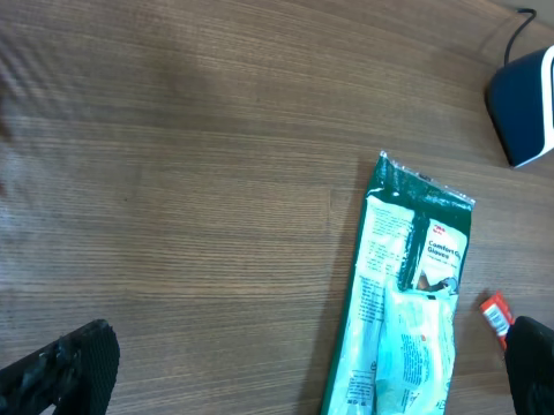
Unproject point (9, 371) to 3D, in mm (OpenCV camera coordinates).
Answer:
(-48, 30, 73)

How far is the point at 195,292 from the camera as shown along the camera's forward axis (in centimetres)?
29.8

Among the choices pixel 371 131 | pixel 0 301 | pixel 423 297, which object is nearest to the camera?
pixel 0 301

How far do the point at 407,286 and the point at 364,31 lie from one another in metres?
0.27

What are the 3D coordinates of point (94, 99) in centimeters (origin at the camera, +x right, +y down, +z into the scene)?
(-13.7, -8.1, 29.6)

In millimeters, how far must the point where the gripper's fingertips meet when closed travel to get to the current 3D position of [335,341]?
252

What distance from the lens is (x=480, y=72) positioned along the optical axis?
442 millimetres

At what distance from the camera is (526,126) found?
39.3 cm

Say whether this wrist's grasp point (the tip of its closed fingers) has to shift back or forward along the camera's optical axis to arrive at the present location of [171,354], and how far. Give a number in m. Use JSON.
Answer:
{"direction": "forward", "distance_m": 0.191}

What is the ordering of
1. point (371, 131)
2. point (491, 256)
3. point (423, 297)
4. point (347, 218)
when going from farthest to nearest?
point (491, 256)
point (371, 131)
point (347, 218)
point (423, 297)

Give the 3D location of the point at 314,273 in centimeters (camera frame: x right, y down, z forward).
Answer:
(3.4, 5.9, 33.1)

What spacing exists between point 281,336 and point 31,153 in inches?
9.04

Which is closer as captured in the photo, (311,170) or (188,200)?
(188,200)

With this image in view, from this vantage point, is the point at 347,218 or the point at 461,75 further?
the point at 461,75

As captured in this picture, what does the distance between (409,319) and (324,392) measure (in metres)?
0.10

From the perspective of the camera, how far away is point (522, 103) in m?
0.39

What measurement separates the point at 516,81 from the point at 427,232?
203mm

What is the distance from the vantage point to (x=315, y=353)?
321 millimetres

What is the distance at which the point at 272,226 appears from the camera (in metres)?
0.33

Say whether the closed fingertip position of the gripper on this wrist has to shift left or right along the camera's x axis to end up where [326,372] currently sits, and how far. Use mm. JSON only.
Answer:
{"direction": "right", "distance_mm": 34}

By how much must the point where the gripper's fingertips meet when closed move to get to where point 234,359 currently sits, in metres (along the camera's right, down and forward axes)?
(-0.041, 0.086, 0.205)

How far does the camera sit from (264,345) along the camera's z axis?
30.8 cm

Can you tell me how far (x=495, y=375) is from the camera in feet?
1.25

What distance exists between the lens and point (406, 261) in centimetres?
34.7

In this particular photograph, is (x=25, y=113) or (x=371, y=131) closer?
(x=25, y=113)

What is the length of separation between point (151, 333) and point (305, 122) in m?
0.22

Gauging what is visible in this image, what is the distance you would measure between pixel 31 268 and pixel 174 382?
12.7 cm
